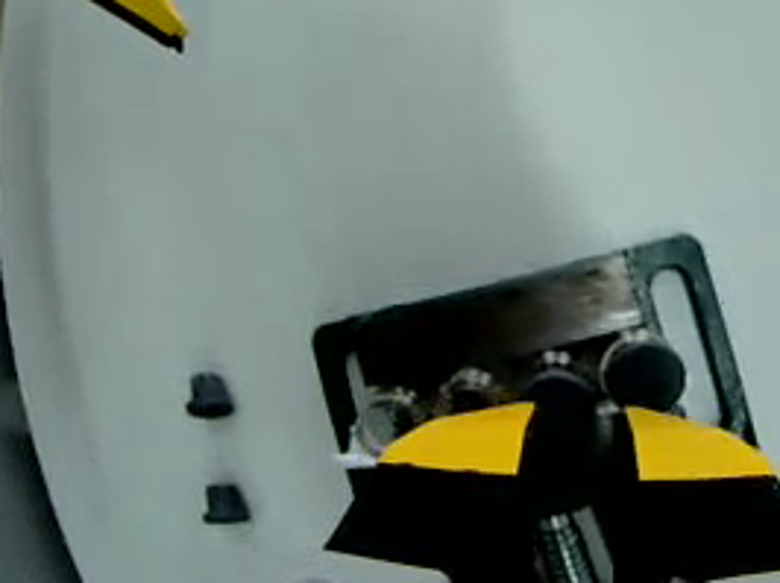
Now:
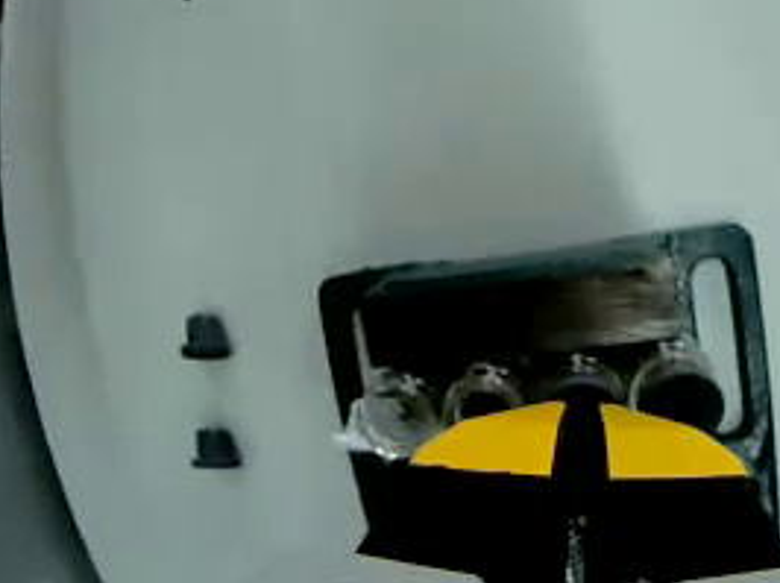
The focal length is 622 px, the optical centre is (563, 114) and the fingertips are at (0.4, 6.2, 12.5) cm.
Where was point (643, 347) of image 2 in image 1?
[608, 337]
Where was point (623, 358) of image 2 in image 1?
[591, 350]
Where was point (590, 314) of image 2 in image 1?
[559, 314]
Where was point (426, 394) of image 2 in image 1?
[413, 406]
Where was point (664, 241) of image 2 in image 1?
[620, 254]
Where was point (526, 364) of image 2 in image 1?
[503, 368]
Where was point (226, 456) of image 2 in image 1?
[235, 510]
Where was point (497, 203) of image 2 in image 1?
[465, 240]
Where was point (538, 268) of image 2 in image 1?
[507, 288]
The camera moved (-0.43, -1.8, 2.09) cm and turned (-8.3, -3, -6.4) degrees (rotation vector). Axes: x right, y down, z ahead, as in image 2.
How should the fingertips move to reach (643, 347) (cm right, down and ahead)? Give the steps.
In image 1: (608, 337)
Lens distortion: small
With the camera's turn undone = (608, 337) rotated by (8.3, 3, 6.4) degrees = (619, 246)
Parallax in y = 246 - 347 = -101 px
Pixels from centre = 246 - 114 = 132 px
Depth = (focal length * move down - pixels from centre * move ahead) / parallax = (622 * (-1.8) - 132 * 2.09) / (-101) = (-1119.6 - 275.88) / (-101) = -1395.48 / (-101) = 13.8 cm
Right of the camera: about 1.9 cm
Down from the camera: about 5.5 cm
From the fingertips = (right, down, depth) - fingertips = (1.9, 5.5, 13.8) - (0.4, 6.2, 12.5) = (1.5, -0.7, 1.3) cm
Would the fingertips close on that exact spot? maybe
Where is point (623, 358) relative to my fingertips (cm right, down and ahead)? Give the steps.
In image 1: (591, 350)
Lens distortion: small
With the camera's turn undone = (591, 350) rotated by (8.3, 3, 6.4) degrees = (601, 256)
Parallax in y = 256 - 358 = -102 px
Pixels from centre = 256 - 114 = 142 px
Depth = (focal length * move down - pixels from centre * move ahead) / parallax = (622 * (-1.8) - 142 * 2.09) / (-102) = (-1119.6 - 296.78) / (-102) = -1416.38 / (-102) = 13.9 cm
Right of the camera: about 1.4 cm
Down from the camera: about 5.8 cm
From the fingertips = (right, down, depth) - fingertips = (1.4, 5.8, 13.9) - (0.4, 6.2, 12.5) = (1.0, -0.4, 1.4) cm
Would the fingertips close on that exact spot? maybe
